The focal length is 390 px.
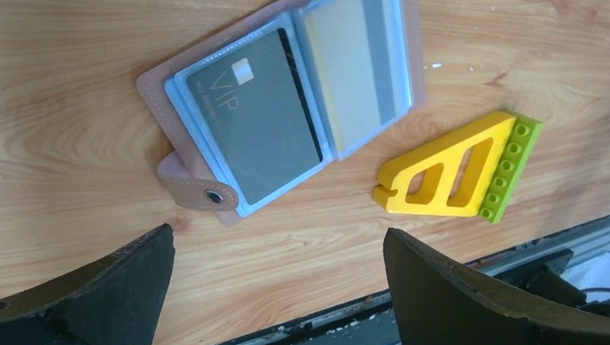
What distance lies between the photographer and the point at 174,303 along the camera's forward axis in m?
0.242

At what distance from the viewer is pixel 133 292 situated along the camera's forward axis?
10.3 cm

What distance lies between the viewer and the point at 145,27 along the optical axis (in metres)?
0.163

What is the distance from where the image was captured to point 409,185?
0.314 meters

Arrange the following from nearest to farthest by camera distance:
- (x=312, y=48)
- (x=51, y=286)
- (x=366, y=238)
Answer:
(x=51, y=286)
(x=312, y=48)
(x=366, y=238)

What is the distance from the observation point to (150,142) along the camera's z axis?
18.7 centimetres

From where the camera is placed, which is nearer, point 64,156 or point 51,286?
point 51,286

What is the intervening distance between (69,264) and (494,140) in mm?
312

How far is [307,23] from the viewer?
0.190 metres

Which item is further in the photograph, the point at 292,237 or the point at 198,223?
the point at 292,237

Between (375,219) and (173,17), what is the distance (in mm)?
214

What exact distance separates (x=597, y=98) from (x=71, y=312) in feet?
1.637

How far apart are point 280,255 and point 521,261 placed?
40.5 cm

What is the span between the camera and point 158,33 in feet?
0.548

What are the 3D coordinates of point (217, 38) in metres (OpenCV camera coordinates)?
(-0.041, -0.061, 0.178)

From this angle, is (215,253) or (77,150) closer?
(77,150)

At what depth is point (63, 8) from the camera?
145mm

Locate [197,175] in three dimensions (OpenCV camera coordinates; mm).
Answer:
(-57, 2, 202)

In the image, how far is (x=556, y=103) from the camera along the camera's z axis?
0.378 m

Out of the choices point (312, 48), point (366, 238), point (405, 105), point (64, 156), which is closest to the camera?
point (64, 156)

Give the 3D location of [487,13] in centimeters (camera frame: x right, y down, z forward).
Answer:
(12.2, -10.6, 27.1)

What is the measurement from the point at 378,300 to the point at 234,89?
0.286 metres

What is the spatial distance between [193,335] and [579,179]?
0.493 metres
